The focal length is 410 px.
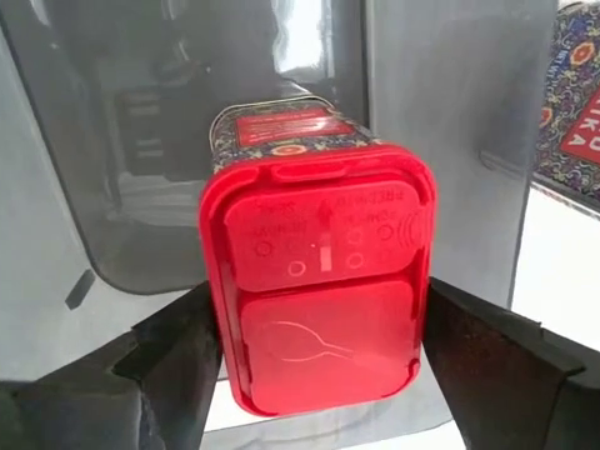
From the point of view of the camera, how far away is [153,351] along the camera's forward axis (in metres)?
0.065

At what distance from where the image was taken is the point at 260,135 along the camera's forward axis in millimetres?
99

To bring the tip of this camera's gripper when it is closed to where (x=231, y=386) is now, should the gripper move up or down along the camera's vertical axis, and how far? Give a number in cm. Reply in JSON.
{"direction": "down", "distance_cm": 1.8}

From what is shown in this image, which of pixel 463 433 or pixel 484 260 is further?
pixel 484 260

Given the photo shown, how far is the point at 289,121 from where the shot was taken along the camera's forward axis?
0.112m

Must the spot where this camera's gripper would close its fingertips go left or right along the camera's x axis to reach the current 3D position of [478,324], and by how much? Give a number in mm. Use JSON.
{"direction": "right", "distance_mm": 29}

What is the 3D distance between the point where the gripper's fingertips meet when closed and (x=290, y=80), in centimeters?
8.2

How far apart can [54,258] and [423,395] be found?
0.204m

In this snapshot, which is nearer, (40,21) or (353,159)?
(353,159)

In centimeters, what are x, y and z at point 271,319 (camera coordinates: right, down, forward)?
(-0.6, 2.0, 8.5)

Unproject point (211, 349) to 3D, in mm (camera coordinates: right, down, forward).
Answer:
(-20, 28, 92)

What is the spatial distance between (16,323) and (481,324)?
0.188 meters

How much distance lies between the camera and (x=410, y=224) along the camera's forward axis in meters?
0.081

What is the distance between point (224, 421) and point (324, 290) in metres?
0.171

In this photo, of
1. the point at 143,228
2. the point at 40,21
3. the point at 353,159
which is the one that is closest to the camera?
the point at 353,159

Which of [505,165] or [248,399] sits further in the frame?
[505,165]

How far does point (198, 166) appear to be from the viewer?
0.157 metres

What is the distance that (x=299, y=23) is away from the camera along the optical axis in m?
0.141

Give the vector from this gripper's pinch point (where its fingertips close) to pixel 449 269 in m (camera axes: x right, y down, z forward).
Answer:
(0.065, 0.002, 0.088)

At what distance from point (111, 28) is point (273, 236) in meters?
0.104

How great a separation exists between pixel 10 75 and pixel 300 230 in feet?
0.409

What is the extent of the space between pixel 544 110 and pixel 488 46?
1.27 inches

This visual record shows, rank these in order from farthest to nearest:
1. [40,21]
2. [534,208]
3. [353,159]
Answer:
1. [534,208]
2. [40,21]
3. [353,159]

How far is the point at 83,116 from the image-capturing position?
0.143m

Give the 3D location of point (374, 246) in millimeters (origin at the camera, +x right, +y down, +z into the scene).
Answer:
(15, 4, 82)

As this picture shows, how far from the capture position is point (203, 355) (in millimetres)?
86

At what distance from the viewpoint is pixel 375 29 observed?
0.145 metres
